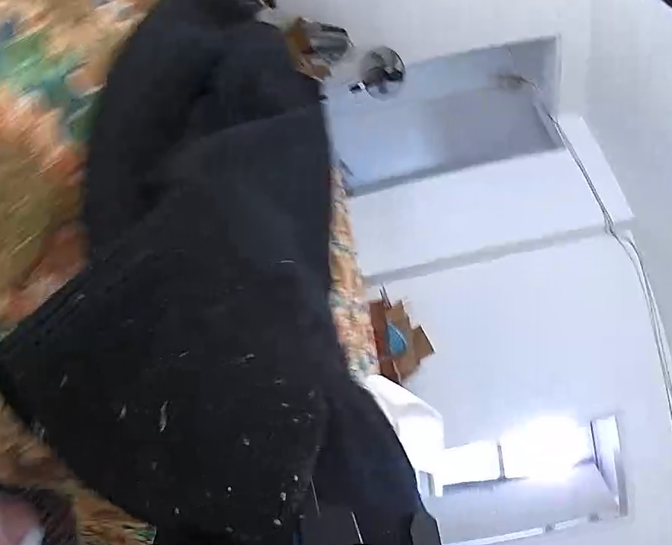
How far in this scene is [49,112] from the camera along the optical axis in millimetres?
128

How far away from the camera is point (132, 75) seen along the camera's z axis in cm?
16.3

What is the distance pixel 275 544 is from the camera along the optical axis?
7.8 centimetres

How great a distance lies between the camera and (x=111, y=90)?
6.14 inches

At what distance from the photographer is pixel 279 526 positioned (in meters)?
0.081

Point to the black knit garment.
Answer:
[200, 312]
